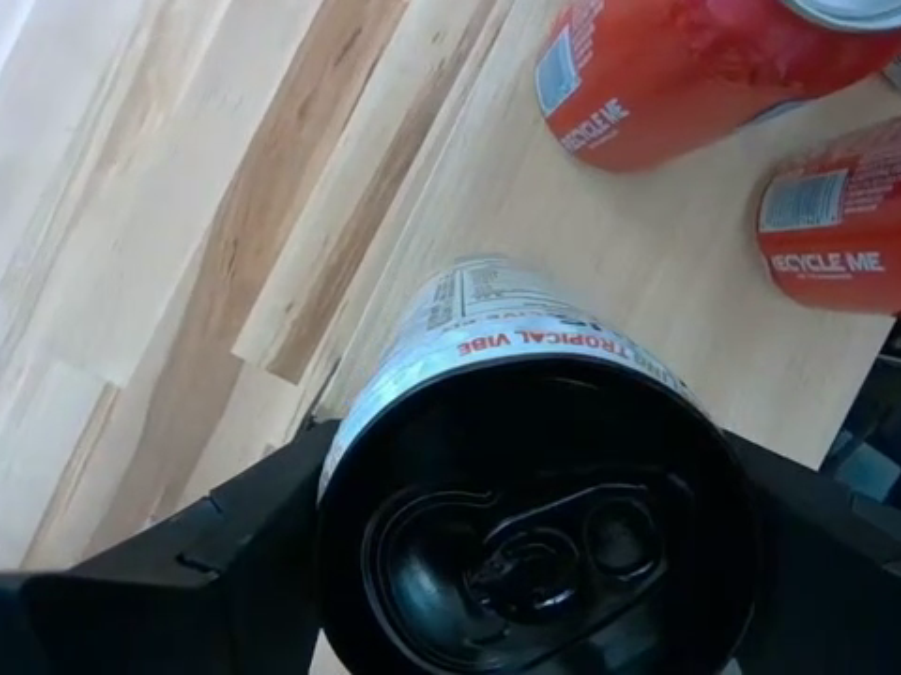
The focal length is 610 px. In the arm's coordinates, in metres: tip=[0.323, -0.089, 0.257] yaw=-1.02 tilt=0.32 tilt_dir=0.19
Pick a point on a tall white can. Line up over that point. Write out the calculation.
Tall white can: at (502, 327)
Where the gripper would land: (514, 448)
Error right in the picture ≈ -0.007 m
Error up in the picture ≈ 0.022 m
Picture right, in the arm's axes = (cos(yaw), sin(yaw)) = (cos(-1.02), sin(-1.02)) = (0.523, -0.852)
Picture up, in the arm's axes = (-sin(yaw), cos(yaw)) = (0.852, 0.523)
Move = error right · picture right + error up · picture up = -0.007 · (0.523, -0.852) + 0.022 · (0.852, 0.523) = (0.015, 0.017) m
Target = tip + move = (0.323, -0.089) + (0.015, 0.017) = (0.338, -0.072) m
Distance to move = √(0.015² + 0.017²) = 0.023 m
Lined up to begin with (within 0.02 m)? 0.023 ≥ 0.02, so no
